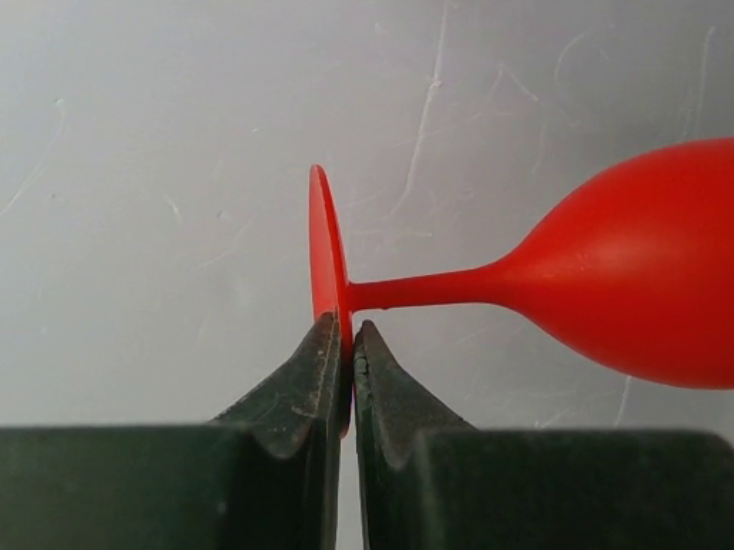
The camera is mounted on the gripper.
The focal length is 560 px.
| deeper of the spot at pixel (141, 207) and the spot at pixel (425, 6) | spot at pixel (425, 6) |
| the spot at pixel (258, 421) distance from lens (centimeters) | 8 |
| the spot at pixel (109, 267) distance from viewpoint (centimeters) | 25 |
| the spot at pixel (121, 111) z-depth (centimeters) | 24 |
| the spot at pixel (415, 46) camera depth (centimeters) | 29 |
